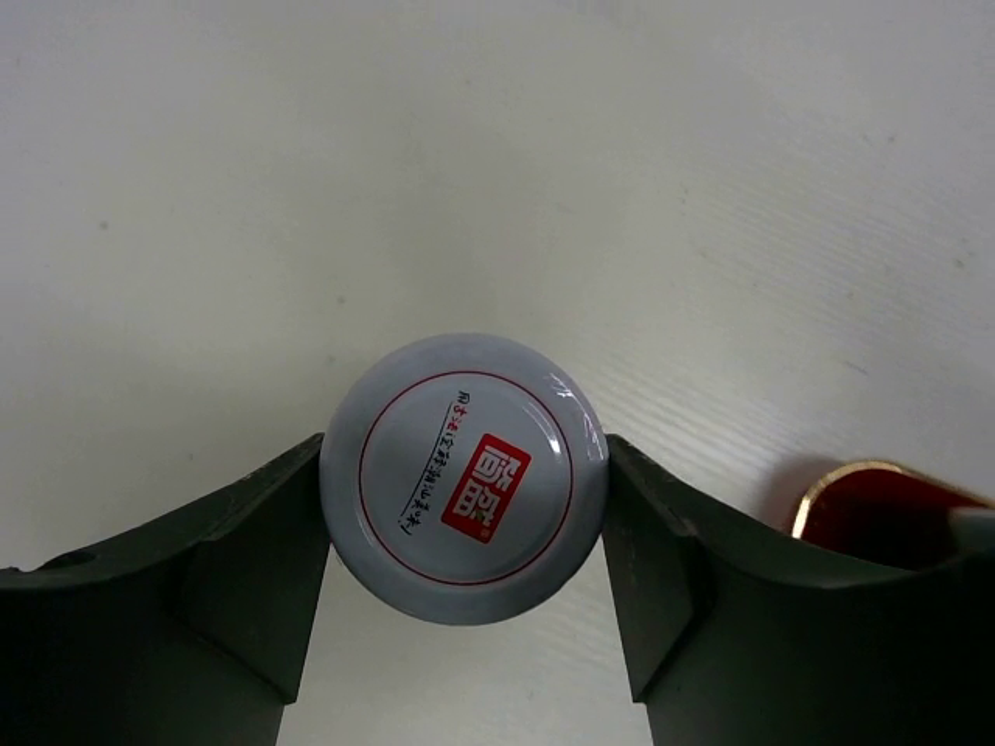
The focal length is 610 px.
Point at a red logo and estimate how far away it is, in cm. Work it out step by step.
Position in the image: (495, 470)
Endpoints: (464, 532), (509, 445)
Apparent size = √((509 - 464)² + (532 - 445)²) = 98 px
True size ≈ 2.0 cm
Distance from the camera = focal length · true size / apparent size = 610 · 2.0 / 98 = 12.4 cm
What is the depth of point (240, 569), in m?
0.089
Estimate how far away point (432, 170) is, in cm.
24.5
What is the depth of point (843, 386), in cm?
24.1
